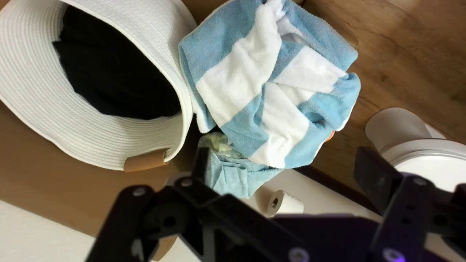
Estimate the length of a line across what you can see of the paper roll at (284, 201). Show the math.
True size ≈ 13.5 cm
Opposite edges: (268, 203), (300, 201)
Size in the image = √((300 - 268)² + (203 - 201)²) = 32 px
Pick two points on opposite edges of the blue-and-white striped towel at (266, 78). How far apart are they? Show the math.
True size ≈ 36.9 cm
Opposite edges: (191, 32), (343, 126)
Size in the image = √((343 - 191)² + (126 - 32)²) = 179 px
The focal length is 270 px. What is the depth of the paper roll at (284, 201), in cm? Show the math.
Distance = focal length · true size / size in the image = 270 · 13.5 / 32 = 113.9 cm
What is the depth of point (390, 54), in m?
1.21
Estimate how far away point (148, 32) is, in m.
0.50
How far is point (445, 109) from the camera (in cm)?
132.0
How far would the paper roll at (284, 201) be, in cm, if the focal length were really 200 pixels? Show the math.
Distance = focal length · true size / size in the image = 200 · 13.5 / 32 = 84.4 cm
